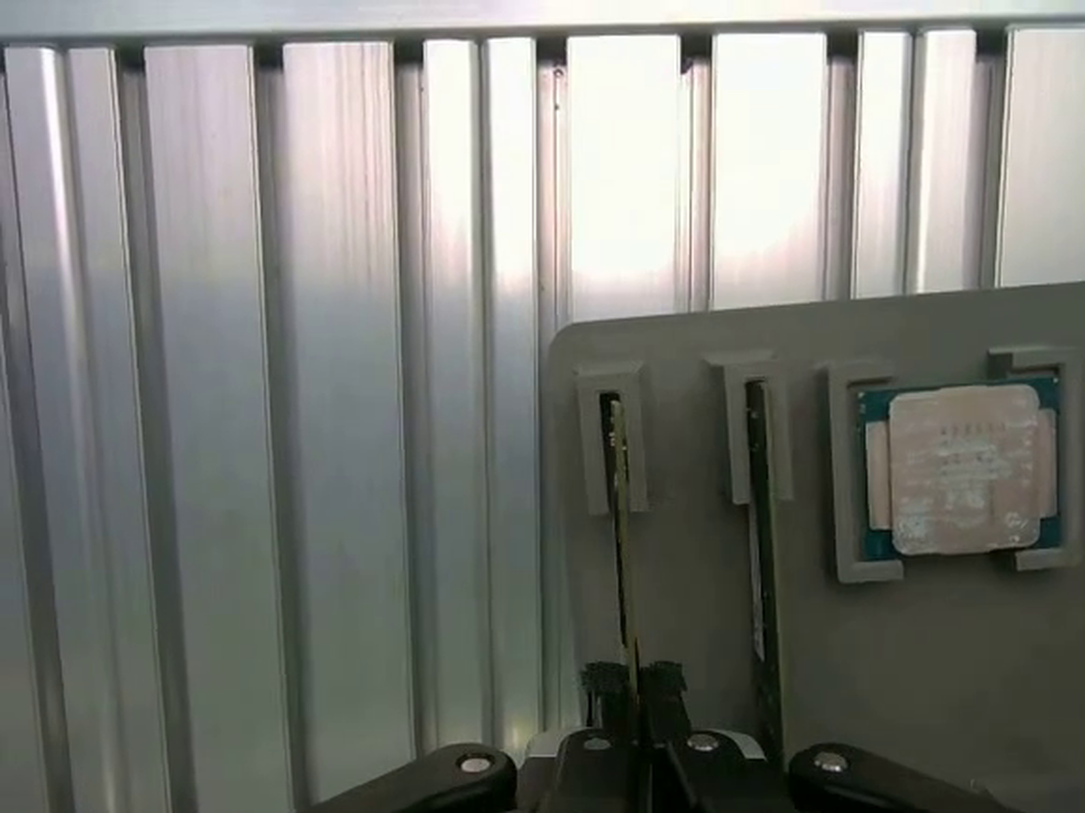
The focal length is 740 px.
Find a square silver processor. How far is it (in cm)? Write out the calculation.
Position in the image: (967, 454)
Edge pixels: (968, 387), (973, 552)
Apparent size = √((973 − 968)² + (552 − 387)²) = 165 px
Real size ≈ 4.3 cm
Depth = focal length × real size / apparent size = 740 × 4.3 / 165 = 19.3 cm
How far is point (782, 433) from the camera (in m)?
0.184
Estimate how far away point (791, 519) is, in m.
0.203
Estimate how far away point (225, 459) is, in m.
0.219
